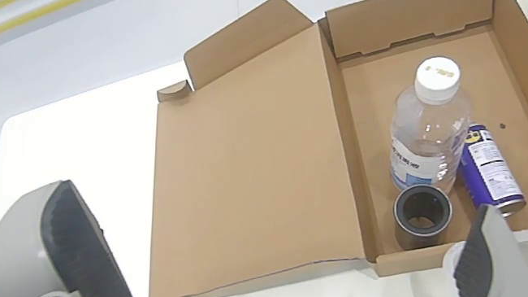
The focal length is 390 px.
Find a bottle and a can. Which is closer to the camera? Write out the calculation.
Bottle: pixel (430, 131), depth ~ 30.3 cm
Can: pixel (491, 168), depth ~ 37.4 cm
Compare the depths: 30.3 < 37.4
Closer to the camera: bottle
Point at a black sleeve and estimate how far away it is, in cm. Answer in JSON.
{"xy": [420, 220], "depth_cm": 37.2}
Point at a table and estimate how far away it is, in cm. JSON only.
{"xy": [78, 162], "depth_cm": 59.6}
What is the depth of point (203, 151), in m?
0.511
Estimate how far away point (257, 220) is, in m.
0.427
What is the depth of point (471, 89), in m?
0.462
